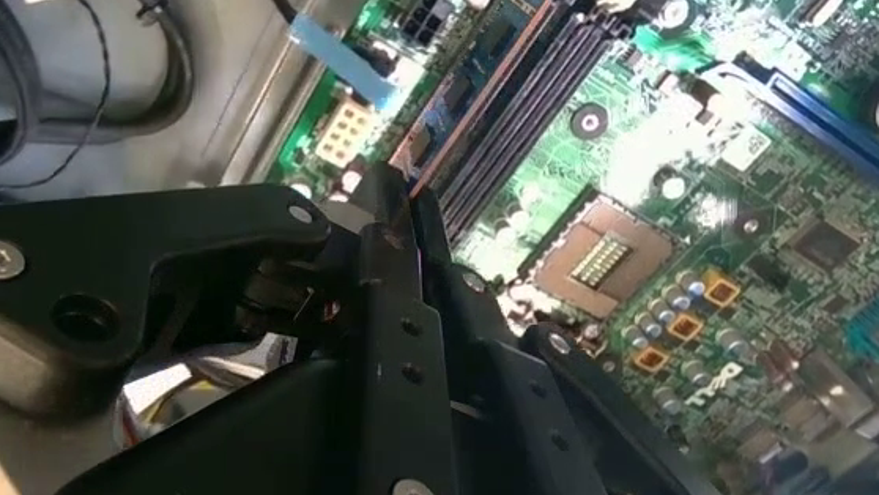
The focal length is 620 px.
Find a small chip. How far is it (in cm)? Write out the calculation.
Pixel: (824, 246)
Opposite edges: (813, 264), (835, 228)
Apparent size = √((835 - 813)² + (264 - 228)²) = 42 px
Actual size ≈ 1.5 cm
Distance from the camera = focal length · actual size / apparent size = 620 · 1.5 / 42 = 22.1 cm
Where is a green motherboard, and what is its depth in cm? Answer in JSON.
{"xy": [675, 219], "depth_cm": 21.5}
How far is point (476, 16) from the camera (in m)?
0.176
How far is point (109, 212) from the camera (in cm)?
8.6
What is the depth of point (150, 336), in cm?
9.0
